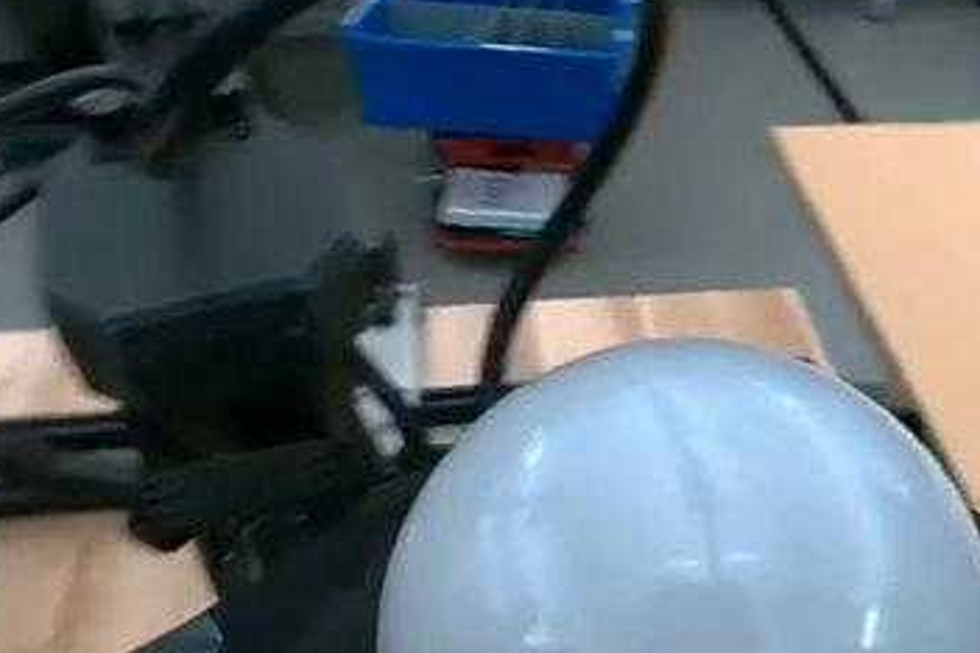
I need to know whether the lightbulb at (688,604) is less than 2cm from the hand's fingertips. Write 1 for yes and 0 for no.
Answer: 0
